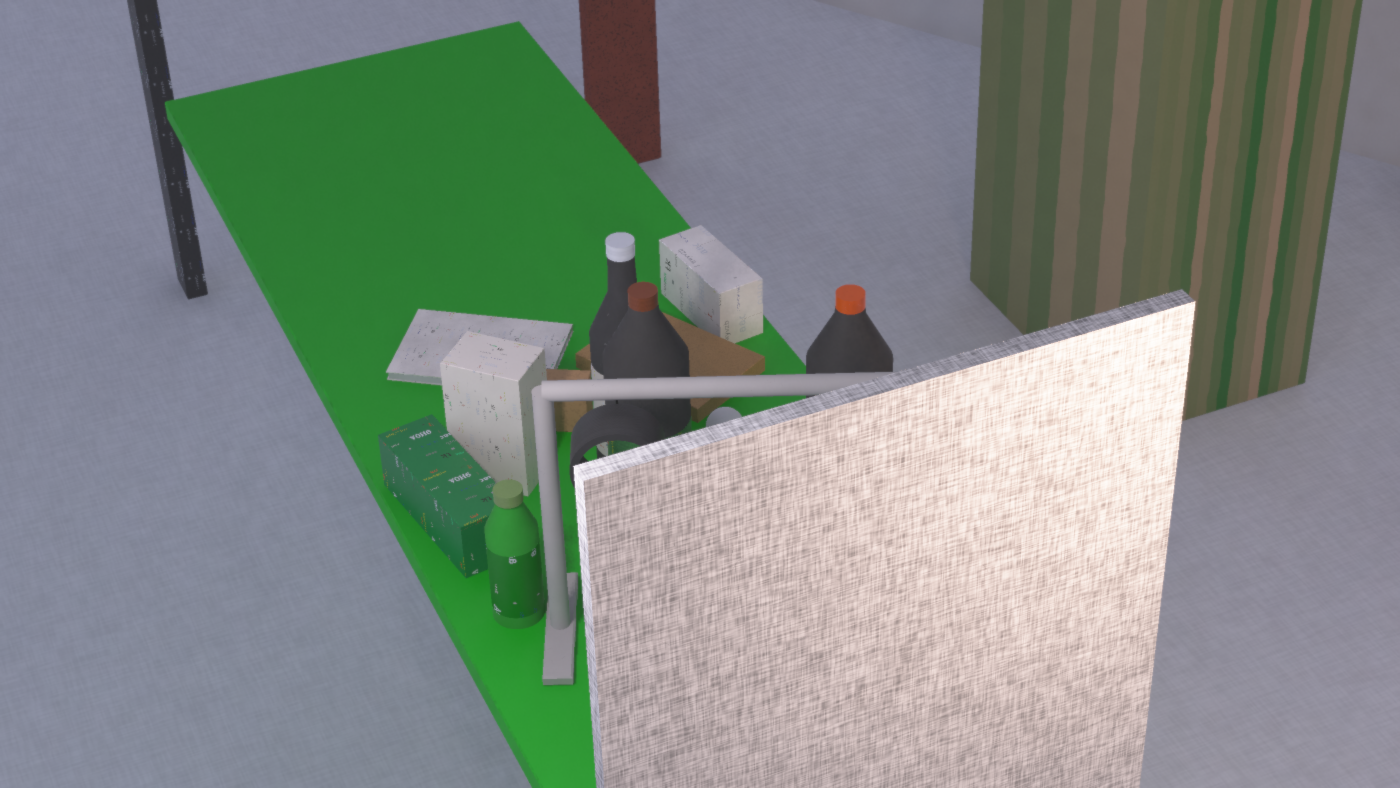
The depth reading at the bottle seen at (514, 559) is 8.1ft.
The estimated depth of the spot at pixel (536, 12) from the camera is 18.2ft.
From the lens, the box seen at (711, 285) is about 9.4ft away.
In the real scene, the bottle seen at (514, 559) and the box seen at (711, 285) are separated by 1.8ft, point to point.
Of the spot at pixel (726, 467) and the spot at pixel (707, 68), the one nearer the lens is the spot at pixel (726, 467).
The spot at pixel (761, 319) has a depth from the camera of 9.5ft.
